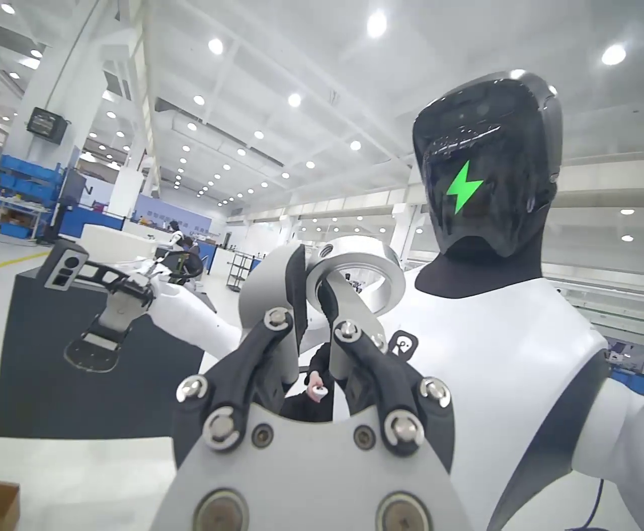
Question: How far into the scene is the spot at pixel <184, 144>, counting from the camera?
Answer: 23.1 ft or so.

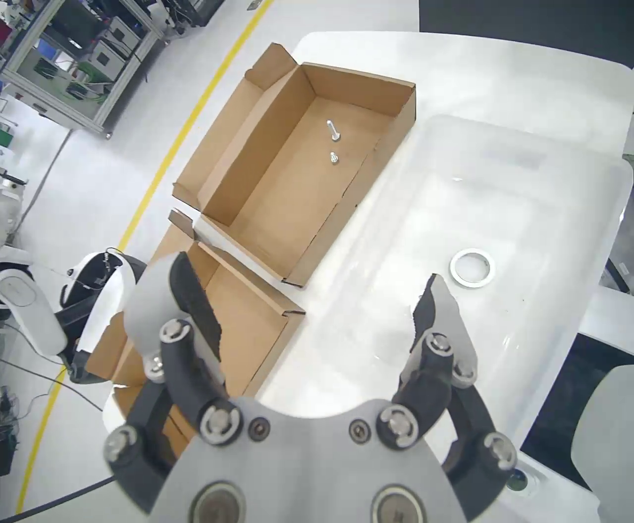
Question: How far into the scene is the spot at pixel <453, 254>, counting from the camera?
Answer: 1.0 ft or so.

